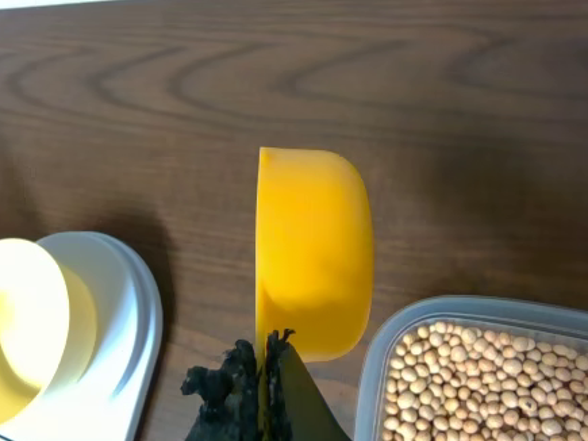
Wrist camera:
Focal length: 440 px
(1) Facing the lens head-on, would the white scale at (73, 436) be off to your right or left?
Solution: right
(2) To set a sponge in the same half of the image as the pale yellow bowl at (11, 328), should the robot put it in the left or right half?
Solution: left
